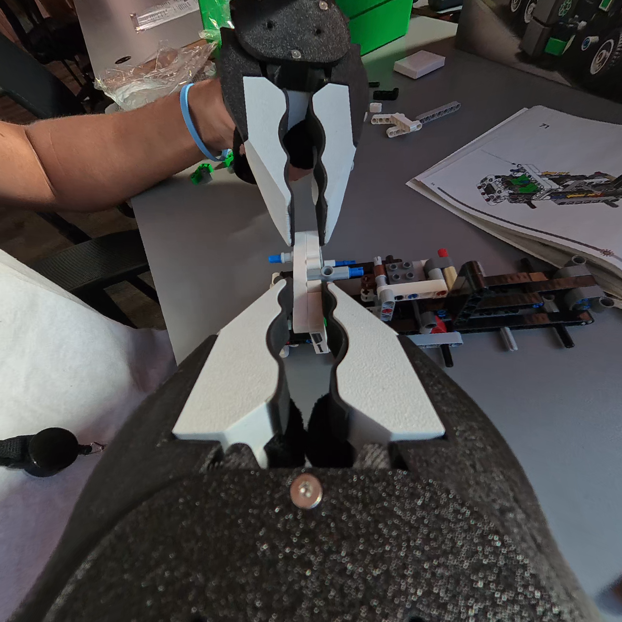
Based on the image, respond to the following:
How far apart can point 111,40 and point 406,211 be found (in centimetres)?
90.0

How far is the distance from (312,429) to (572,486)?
0.14 m

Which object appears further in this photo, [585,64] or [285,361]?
[585,64]

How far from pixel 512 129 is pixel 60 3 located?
3.48 m

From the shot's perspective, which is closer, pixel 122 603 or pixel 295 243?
pixel 122 603

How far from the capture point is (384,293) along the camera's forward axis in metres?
0.14

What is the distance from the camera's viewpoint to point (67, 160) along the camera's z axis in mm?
297

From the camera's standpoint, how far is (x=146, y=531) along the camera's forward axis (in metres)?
0.04

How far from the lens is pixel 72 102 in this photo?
35.09 inches

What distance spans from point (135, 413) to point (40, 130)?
41.5 cm

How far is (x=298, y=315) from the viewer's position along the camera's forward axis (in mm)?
140

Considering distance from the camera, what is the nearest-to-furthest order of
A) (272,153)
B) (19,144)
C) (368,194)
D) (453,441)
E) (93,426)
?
(453,441) < (272,153) < (93,426) < (368,194) < (19,144)

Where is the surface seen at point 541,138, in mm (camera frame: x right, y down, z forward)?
(228, -171, 259)

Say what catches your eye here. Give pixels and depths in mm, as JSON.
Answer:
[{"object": "plastic bag", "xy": [151, 74], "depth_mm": 430}, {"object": "green box", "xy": [380, 27], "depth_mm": 407}, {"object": "open instruction booklet", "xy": [538, 188], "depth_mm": 223}, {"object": "panel", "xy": [308, 303], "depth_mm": 142}]

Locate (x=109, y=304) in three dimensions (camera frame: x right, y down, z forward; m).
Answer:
(-0.301, -0.009, 0.390)

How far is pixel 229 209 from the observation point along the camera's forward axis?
0.29 m

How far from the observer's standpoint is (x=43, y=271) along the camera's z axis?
0.36 meters

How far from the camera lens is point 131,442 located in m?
0.06
